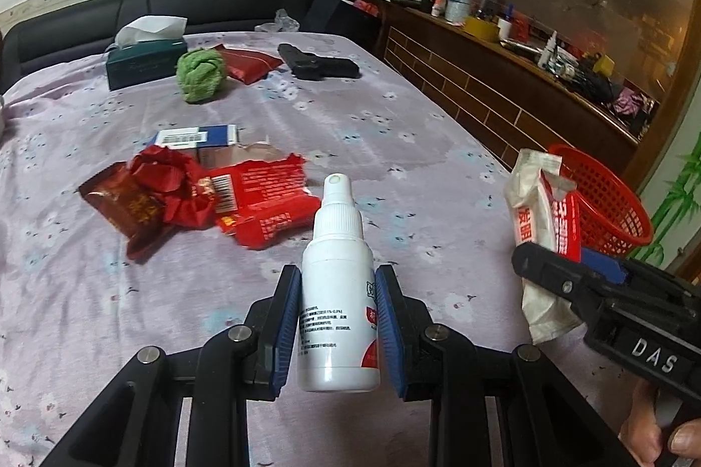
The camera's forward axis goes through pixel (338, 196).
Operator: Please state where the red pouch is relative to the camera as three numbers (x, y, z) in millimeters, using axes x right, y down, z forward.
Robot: (-142, -216, 451)
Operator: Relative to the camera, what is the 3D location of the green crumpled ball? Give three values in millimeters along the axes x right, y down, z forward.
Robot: (-177, -155, 346)
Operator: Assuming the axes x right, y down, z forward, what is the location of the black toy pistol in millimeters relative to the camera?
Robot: (-34, -212, 471)
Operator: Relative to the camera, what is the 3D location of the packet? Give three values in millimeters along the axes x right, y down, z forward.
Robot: (113, 16, 144)
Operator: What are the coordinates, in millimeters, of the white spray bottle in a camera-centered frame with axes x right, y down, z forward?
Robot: (0, 33, 101)
